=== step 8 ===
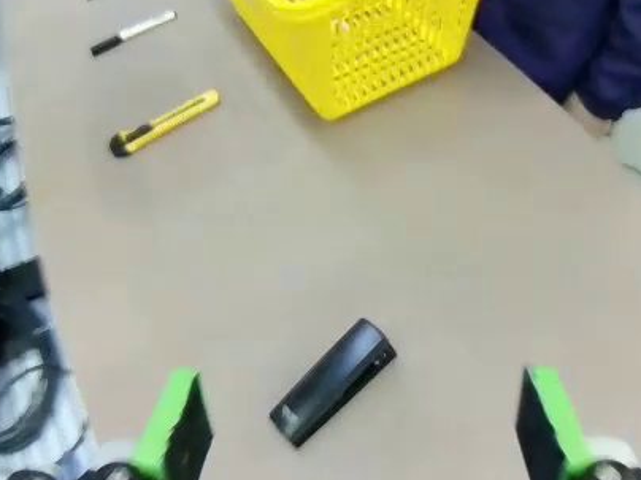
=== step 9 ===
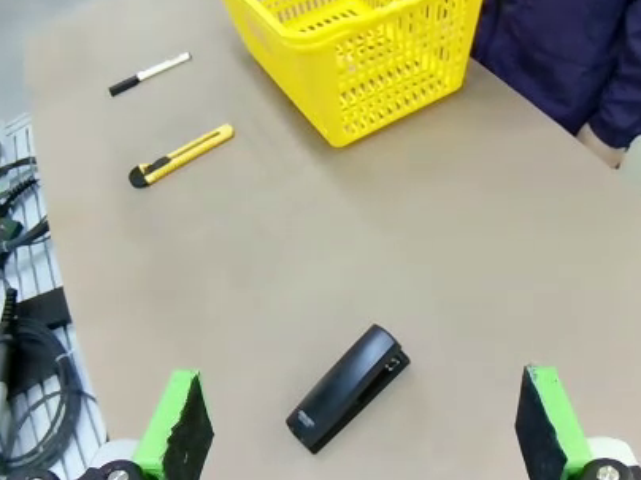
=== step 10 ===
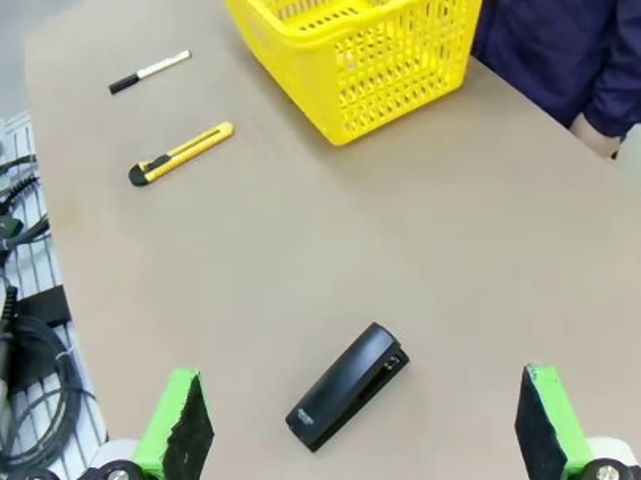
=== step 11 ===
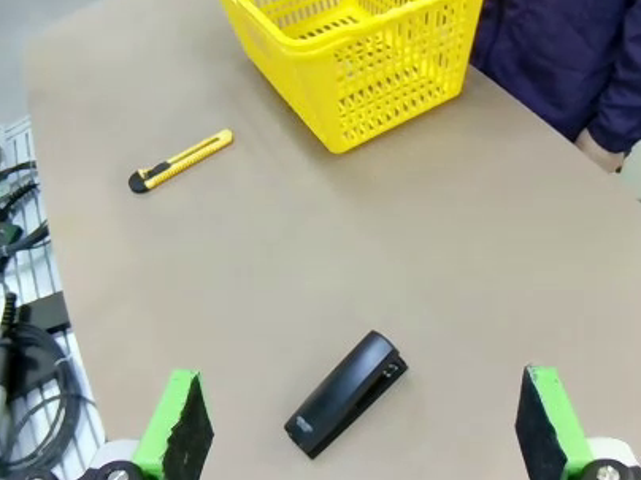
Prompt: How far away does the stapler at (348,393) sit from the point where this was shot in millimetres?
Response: 454 millimetres

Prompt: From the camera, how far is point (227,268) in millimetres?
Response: 604 millimetres

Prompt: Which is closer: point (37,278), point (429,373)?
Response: Point (429,373)

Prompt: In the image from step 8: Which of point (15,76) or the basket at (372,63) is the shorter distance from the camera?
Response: The basket at (372,63)

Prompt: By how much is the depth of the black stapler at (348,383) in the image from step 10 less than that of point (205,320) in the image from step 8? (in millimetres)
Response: 78 millimetres

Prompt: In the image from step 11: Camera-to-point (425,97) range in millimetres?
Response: 661 millimetres

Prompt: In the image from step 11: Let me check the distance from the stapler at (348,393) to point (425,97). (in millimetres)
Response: 373 millimetres

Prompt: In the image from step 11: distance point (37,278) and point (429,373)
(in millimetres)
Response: 640 millimetres

